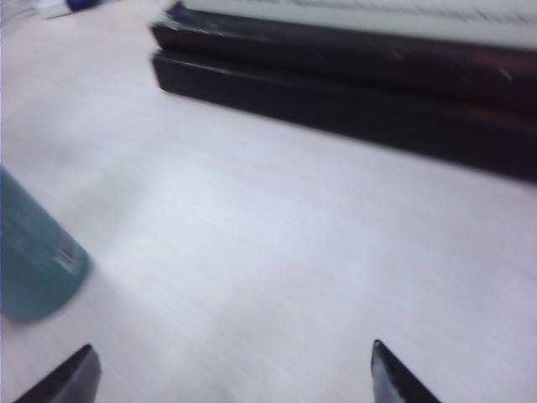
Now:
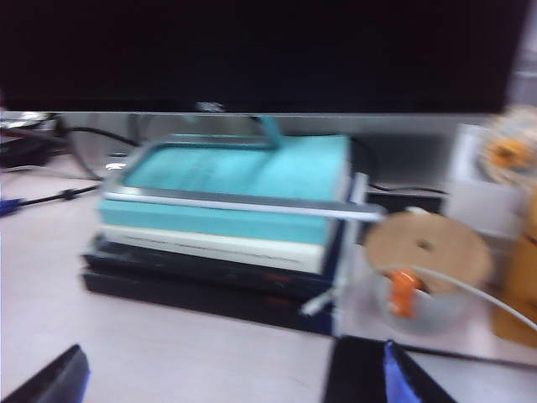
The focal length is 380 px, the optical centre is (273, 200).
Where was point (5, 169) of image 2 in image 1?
out of view
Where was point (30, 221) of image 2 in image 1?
[111, 15]
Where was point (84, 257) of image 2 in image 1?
[152, 31]
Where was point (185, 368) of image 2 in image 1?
[292, 210]
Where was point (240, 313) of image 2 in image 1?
[398, 137]
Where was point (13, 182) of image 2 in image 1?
out of view
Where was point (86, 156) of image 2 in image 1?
out of view
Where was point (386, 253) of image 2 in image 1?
out of view
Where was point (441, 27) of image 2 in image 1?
out of view
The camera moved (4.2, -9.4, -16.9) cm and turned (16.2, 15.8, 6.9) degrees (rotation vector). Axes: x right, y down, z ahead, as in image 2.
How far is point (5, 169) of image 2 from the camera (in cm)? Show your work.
Match in image 1: out of view, so can't triangulate
Depth ~ 72.3 cm
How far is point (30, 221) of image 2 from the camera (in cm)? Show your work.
Match in image 1: (111, 15)
Lens distortion: small
Corrected for the turn = (111, 15) rotated by (-16.2, -15.8, -6.9) degrees = (-28, 143)
Disparity in y = 143 - 221 = -78 px
Pixels from centre = 143 - 200 = -57 px
Depth = (focal length * move down - pixels from centre * move ahead) / disparity = (380 * (-9.4) - (-57) * (-16.9)) / (-78) = (-3572 - 963.3) / (-78) = -4535.3 / (-78) = 58.1 cm
